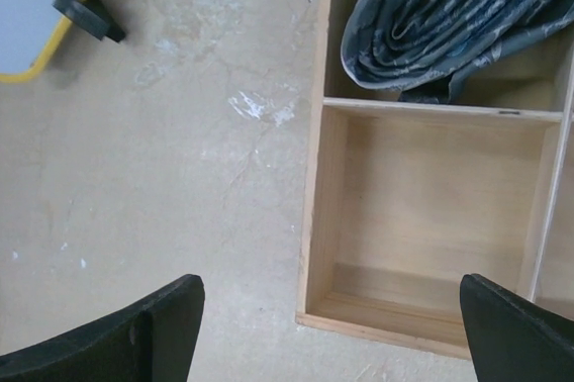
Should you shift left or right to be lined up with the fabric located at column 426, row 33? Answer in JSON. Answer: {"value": "right"}
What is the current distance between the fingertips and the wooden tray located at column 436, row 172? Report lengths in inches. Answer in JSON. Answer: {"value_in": 4.7}
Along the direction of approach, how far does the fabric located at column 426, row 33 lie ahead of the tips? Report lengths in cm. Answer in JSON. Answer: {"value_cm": 11.3}
